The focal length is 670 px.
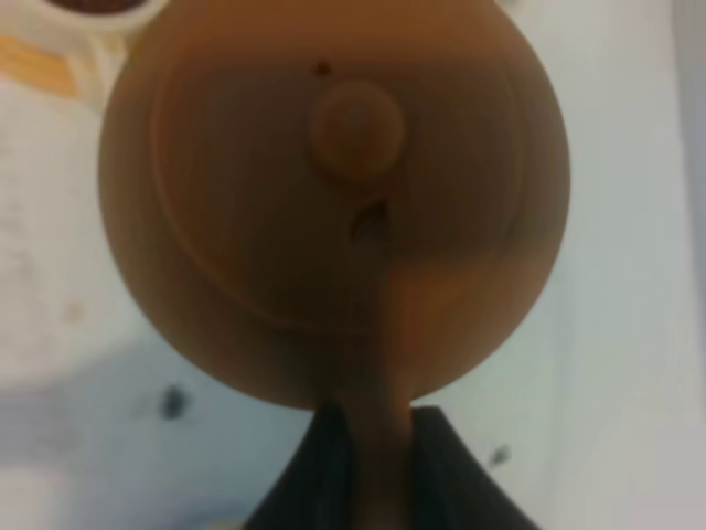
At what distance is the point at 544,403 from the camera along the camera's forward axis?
0.345 metres

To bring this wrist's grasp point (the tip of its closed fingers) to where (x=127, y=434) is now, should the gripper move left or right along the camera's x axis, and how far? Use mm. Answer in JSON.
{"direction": "left", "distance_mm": 78}

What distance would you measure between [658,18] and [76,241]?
13.45 inches

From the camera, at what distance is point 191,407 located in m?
0.236

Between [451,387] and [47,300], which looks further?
[451,387]

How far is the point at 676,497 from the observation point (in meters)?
0.424

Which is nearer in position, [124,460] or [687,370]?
[124,460]

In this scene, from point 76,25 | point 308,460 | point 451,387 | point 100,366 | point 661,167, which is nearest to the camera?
point 308,460

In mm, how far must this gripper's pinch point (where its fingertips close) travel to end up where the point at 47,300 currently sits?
132

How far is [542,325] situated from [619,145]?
113 millimetres

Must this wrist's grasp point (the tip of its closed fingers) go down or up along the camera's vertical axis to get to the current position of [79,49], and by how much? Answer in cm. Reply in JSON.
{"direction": "up", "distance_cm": 9.1}

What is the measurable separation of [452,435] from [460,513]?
0.064 ft

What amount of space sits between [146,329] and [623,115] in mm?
283

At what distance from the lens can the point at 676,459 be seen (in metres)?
0.422

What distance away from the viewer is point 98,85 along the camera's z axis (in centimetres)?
20.5

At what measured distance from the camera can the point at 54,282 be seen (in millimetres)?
208

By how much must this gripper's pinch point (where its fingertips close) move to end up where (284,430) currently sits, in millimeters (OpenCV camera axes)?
(-30, 33, 137)

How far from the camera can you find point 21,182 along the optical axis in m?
0.201

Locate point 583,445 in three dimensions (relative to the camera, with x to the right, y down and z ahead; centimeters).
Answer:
(12.2, 9.6, 36.5)

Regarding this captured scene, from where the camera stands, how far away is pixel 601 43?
0.359 meters

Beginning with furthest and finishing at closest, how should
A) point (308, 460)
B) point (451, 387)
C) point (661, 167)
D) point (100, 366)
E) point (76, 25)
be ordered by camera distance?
1. point (661, 167)
2. point (451, 387)
3. point (100, 366)
4. point (76, 25)
5. point (308, 460)

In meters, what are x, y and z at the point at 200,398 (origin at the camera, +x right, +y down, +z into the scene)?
(-0.055, 0.046, 0.238)

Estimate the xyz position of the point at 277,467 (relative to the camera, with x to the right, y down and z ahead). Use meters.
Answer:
(-0.030, 0.076, 0.256)

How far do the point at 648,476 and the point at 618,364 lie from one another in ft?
0.254

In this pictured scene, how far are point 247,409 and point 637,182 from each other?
26.1 centimetres

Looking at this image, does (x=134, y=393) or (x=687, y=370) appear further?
(x=687, y=370)

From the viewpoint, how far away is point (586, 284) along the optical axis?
36.1 cm
